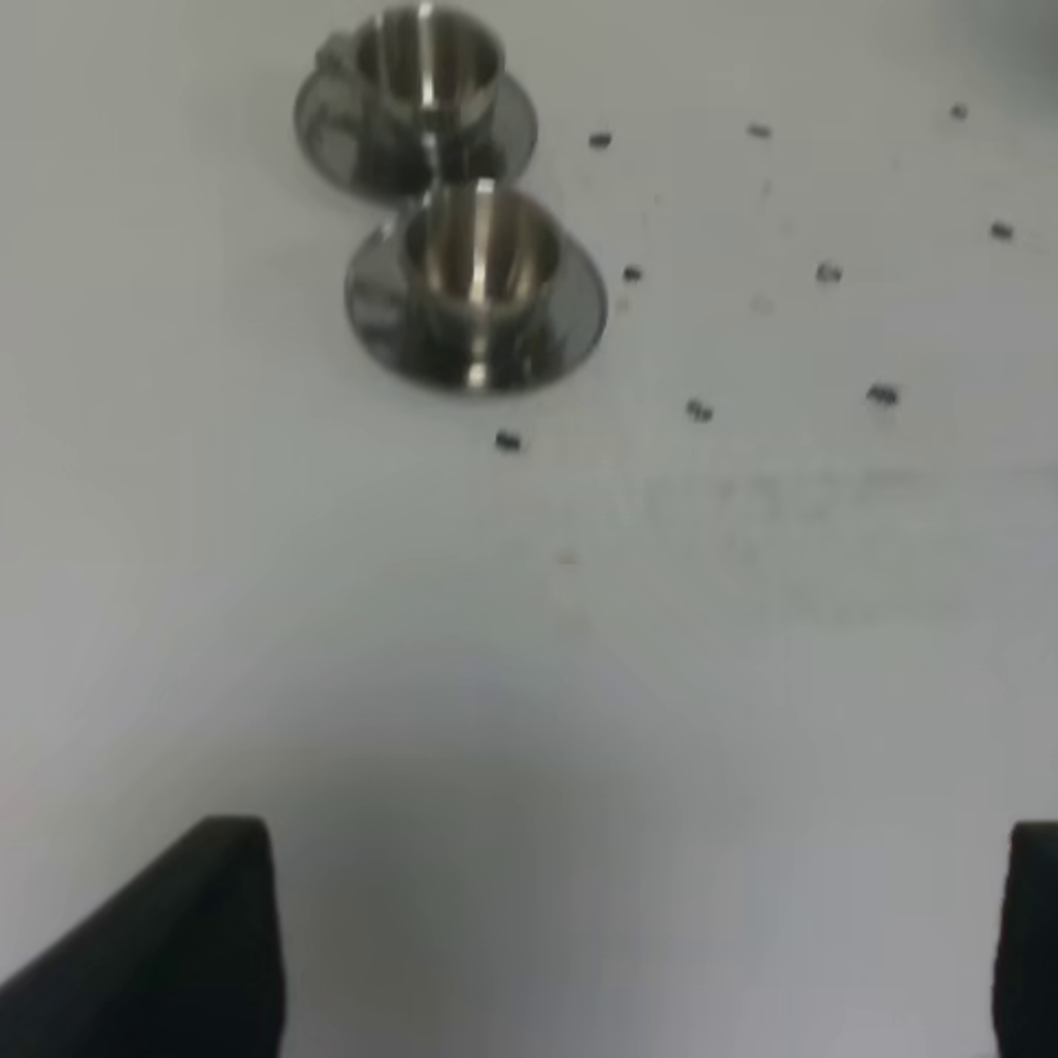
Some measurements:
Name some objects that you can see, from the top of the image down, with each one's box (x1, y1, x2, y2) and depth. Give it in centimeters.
metal cup: [317, 4, 505, 150], 52.5 cm
metal saucer: [293, 71, 538, 205], 51.5 cm
metal cup: [401, 181, 564, 388], 48.1 cm
metal saucer: [346, 214, 608, 395], 47.4 cm

